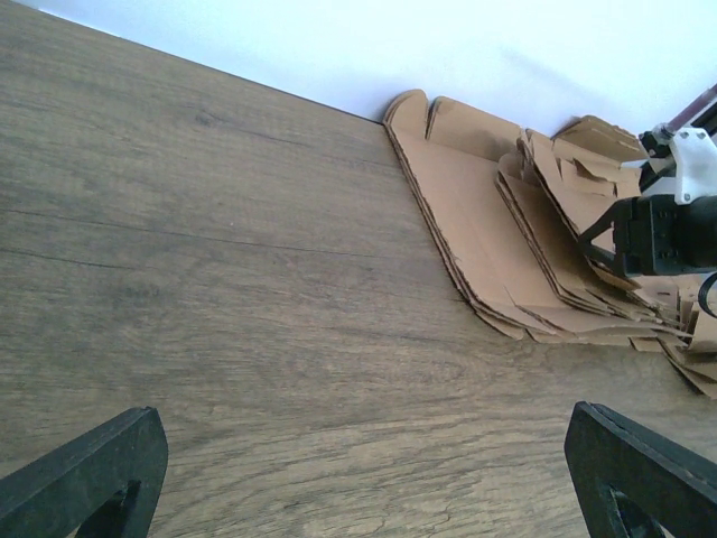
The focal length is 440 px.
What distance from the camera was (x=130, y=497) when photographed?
0.08 meters

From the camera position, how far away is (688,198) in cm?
35.3

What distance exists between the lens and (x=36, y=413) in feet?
0.63

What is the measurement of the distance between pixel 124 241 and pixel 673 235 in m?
0.41

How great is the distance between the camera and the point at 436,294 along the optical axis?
1.248 feet

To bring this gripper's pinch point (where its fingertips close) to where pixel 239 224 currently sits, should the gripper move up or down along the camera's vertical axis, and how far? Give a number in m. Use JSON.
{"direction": "up", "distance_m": 0.070}

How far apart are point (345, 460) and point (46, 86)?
1.090ft

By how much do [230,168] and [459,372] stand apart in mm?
243

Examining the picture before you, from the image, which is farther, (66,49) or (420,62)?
(420,62)

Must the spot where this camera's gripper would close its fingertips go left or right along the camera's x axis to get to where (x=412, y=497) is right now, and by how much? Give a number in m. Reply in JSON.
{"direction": "right", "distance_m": 0.028}

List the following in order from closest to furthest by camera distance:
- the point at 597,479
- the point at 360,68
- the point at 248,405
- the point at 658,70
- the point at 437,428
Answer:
the point at 597,479, the point at 248,405, the point at 437,428, the point at 360,68, the point at 658,70

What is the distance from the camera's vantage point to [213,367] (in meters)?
0.24

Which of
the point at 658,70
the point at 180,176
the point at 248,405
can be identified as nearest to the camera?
the point at 248,405

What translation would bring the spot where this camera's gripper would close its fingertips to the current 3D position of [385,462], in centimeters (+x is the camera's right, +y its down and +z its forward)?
(1.3, 7.7, 16.4)

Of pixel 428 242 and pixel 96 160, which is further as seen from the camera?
pixel 428 242

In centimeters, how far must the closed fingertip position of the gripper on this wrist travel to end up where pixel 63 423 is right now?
17.1

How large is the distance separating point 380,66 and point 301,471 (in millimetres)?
451

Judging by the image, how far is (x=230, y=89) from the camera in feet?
1.40

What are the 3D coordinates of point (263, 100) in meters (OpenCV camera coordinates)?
(-0.101, -0.175, 0.443)

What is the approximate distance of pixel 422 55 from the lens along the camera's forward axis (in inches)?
20.27

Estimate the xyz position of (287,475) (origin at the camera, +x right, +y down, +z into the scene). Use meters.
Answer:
(-0.039, 0.105, 0.227)

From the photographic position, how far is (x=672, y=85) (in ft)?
2.13

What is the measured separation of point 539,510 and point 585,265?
0.974 feet

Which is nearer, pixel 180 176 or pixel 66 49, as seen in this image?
pixel 180 176

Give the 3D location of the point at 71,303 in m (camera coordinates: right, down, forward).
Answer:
(-0.153, 0.016, 0.228)

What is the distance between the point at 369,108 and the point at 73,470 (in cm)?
54.6

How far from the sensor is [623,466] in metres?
0.07
